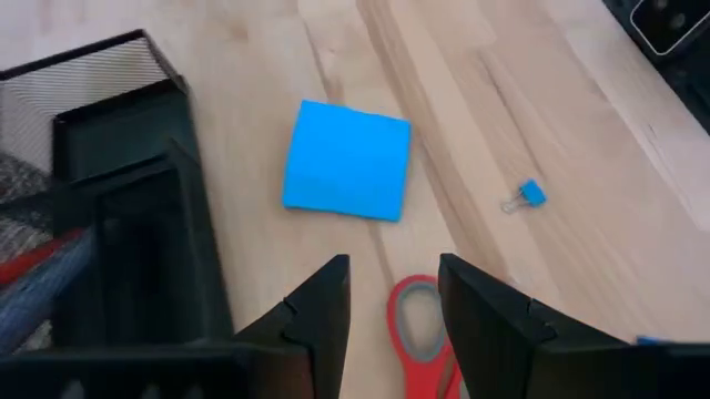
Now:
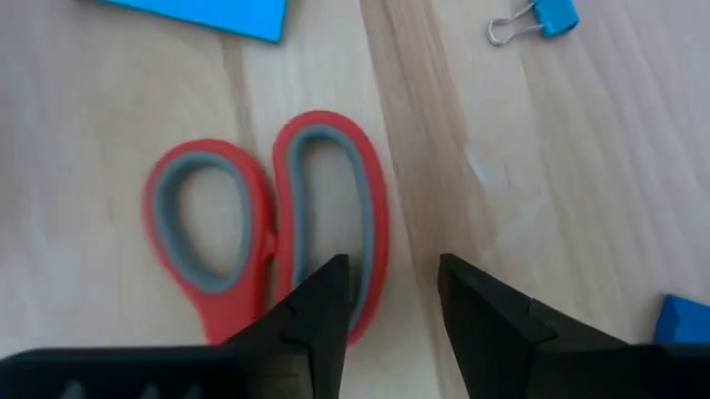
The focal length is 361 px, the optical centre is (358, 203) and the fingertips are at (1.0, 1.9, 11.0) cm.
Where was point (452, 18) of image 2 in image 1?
[481, 200]
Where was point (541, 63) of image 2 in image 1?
[534, 221]
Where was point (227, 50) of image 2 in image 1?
[371, 229]
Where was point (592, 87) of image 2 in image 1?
[564, 230]
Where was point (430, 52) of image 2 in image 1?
[475, 219]
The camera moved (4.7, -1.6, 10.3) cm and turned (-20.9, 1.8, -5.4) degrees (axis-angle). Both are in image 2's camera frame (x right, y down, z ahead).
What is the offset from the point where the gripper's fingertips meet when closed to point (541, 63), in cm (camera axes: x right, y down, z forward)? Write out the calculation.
Match in image 1: (534, 221)
Lens distortion: small
Corrected for the turn = (534, 221) rotated by (20.9, -1.8, 5.4) degrees = (531, 103)
Shift in y = 103 - 63 = 40 px
Pixels from centre = 103 - 203 = -100 px
Depth = (focal length * move down - pixels from centre * move ahead) / shift = (361 * (-1.6) - (-100) * 10.3) / 40 = (-577.6 - (-1030)) / 40 = 452.4 / 40 = 11.3 cm
Right of the camera = (x - centre x) * depth / focal length = (541 - 358) * 11.3 / 361 = 5.7 cm
Down from the camera = (y - centre y) * depth / focal length = (63 - 203) * 11.3 / 361 = -4.4 cm
From the fingertips = (right, down, depth) - fingertips = (5.7, -4.4, 11.3) - (1.0, 1.9, 11.0) = (4.7, -6.3, 0.3) cm
Would the fingertips close on that exact spot? no
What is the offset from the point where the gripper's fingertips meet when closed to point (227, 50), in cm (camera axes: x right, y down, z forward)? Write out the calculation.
Match in image 1: (371, 229)
Lens distortion: small
Corrected for the turn = (371, 229) rotated by (20.9, -1.8, 5.4) degrees = (364, 95)
Shift in x = 364 - 227 = 137 px
Pixels from centre = 364 - 358 = 6 px
Depth = (focal length * move right - pixels from centre * move ahead) / shift = (361 * 4.7 - 6 * 10.3) / 137 = (1696.7 - 61.8) / 137 = 1634.9 / 137 = 11.9 cm
Right of the camera = (x - centre x) * depth / focal length = (227 - 358) * 11.9 / 361 = -4.3 cm
Down from the camera = (y - centre y) * depth / focal length = (50 - 203) * 11.9 / 361 = -5.0 cm
From the fingertips = (right, down, depth) - fingertips = (-4.3, -5.0, 11.9) - (1.0, 1.9, 11.0) = (-5.3, -6.9, 0.9) cm
Would the fingertips close on that exact spot? no
